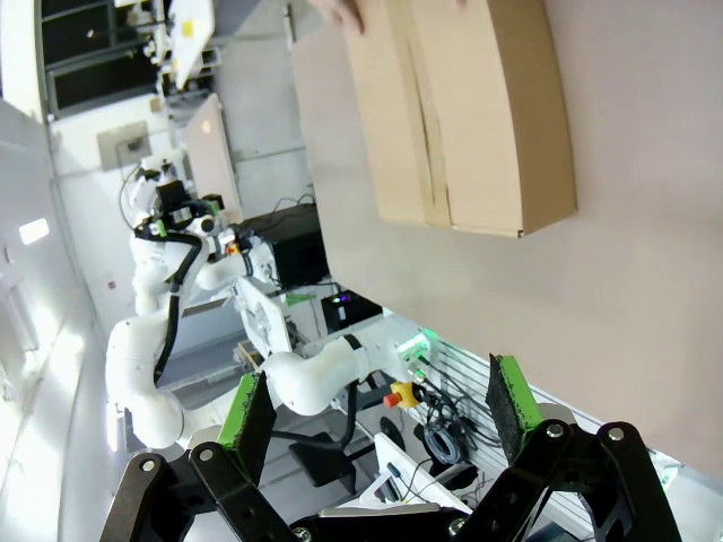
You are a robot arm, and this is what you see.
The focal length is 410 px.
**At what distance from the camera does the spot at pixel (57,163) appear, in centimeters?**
Its depth is about 503.1 centimeters.

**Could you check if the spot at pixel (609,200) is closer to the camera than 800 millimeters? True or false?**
true

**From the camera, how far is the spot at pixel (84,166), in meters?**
That's 5.306 meters.

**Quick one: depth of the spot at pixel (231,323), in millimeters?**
I'd estimate 6331 millimeters.

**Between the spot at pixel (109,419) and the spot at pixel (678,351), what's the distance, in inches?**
Roughly 215.9 inches.

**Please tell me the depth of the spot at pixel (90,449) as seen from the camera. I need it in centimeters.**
The depth is 323.4 centimeters.

